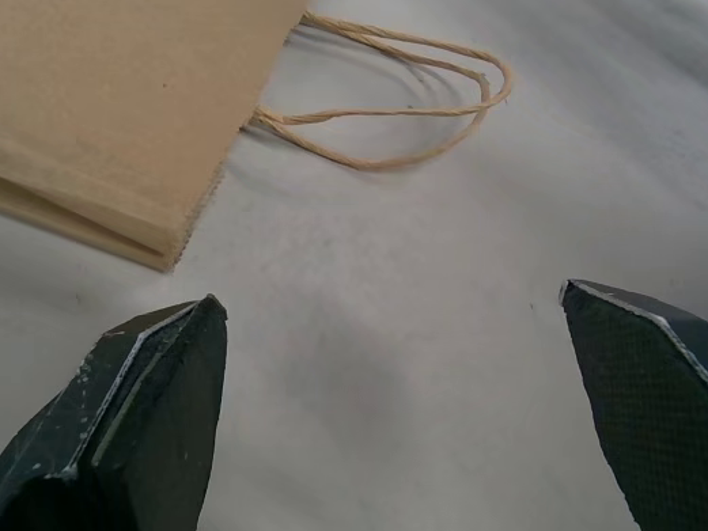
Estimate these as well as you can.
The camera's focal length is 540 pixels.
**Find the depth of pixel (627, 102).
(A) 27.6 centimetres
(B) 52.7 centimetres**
A

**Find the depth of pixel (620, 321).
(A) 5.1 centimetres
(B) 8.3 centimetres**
B

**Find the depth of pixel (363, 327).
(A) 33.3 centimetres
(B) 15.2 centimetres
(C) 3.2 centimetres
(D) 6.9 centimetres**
B

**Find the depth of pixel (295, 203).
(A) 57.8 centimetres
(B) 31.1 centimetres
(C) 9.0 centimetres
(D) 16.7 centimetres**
D

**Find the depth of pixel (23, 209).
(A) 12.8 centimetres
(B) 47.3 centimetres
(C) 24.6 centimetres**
A

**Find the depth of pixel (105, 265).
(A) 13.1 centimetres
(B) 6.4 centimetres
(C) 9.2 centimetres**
A

